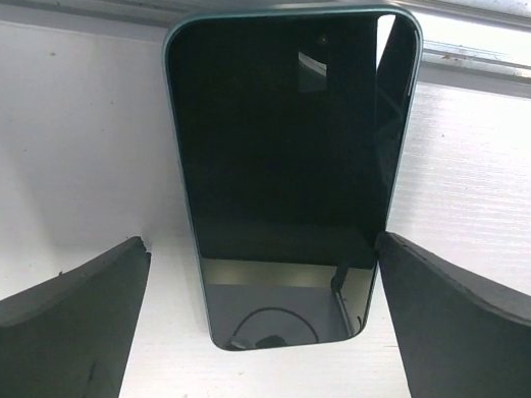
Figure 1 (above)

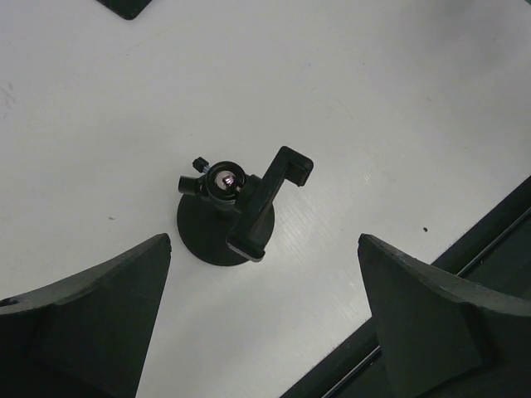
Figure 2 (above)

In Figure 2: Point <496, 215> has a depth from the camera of 16.7 inches.
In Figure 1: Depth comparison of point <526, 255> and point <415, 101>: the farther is point <526, 255>.
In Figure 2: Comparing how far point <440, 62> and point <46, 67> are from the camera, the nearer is point <46, 67>.
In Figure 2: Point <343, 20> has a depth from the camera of 18.0 inches.
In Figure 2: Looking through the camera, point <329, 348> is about 14.5 inches away.
